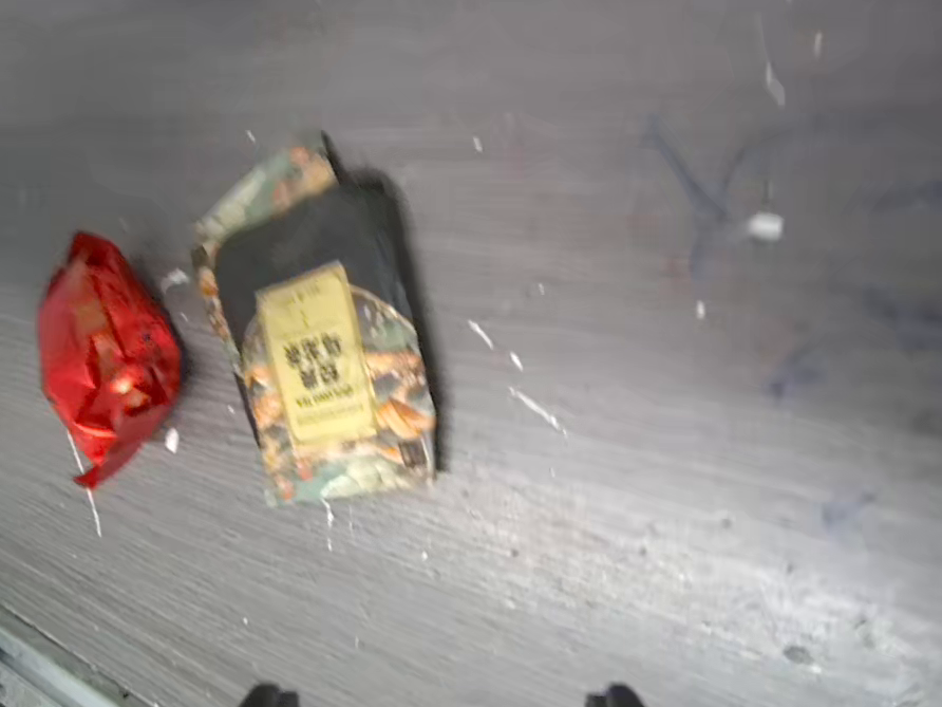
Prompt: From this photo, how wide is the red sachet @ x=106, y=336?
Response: Around 5.0 centimeters

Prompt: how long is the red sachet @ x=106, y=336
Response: Around 7.9 centimeters

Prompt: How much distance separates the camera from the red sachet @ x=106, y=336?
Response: Around 26.5 centimeters

